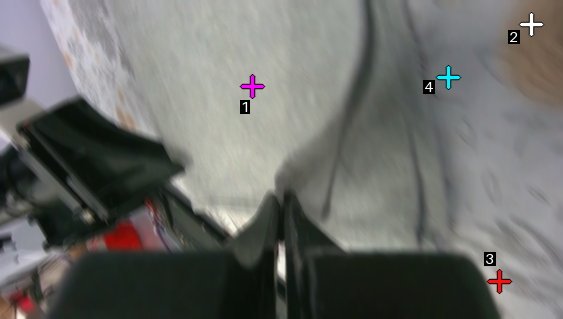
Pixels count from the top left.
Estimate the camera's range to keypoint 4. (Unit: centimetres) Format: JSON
{"value_cm": 10.6}

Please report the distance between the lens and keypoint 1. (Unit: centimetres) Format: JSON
{"value_cm": 18.5}

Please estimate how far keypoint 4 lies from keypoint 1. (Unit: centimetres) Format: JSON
{"value_cm": 11.4}

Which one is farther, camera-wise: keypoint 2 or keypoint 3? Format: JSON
{"value": "keypoint 3"}

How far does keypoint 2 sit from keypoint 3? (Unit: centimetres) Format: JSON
{"value_cm": 10.4}

